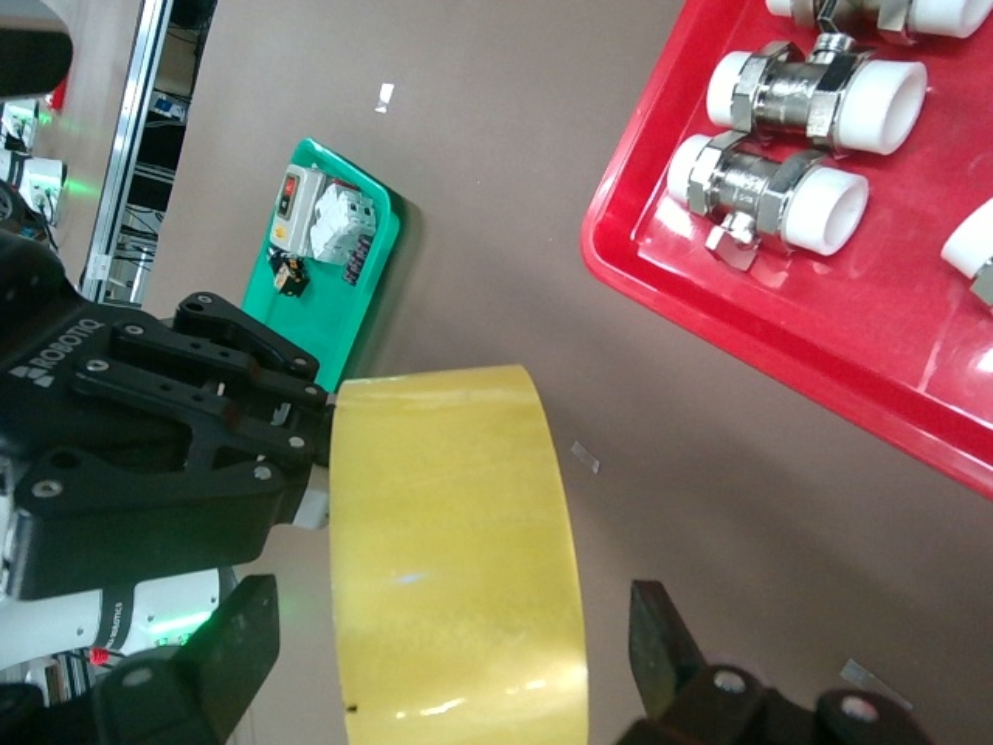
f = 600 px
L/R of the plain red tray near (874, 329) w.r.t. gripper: right
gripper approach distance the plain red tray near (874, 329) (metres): 0.16
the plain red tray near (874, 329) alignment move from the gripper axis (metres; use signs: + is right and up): 0.21, 0.07
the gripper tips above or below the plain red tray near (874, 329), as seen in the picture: below
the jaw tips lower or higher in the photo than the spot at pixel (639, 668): higher
